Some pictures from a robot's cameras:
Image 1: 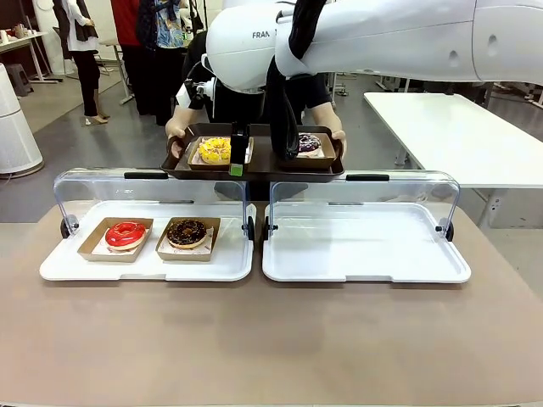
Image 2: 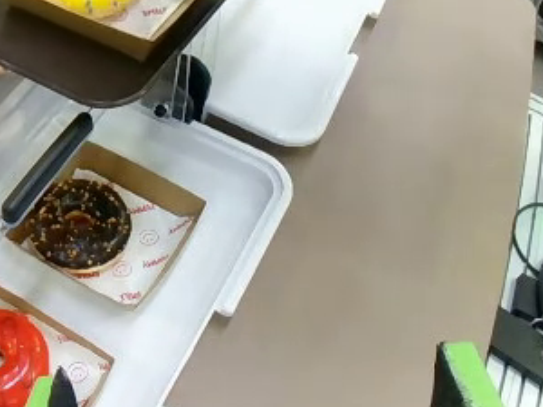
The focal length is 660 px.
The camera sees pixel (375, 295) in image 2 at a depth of 25 in.
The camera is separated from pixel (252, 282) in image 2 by 24 in.
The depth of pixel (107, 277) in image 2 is 22 in.
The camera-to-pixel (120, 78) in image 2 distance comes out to 17 in.
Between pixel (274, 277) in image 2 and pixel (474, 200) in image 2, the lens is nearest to pixel (274, 277) in image 2.
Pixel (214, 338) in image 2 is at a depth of 22 in.
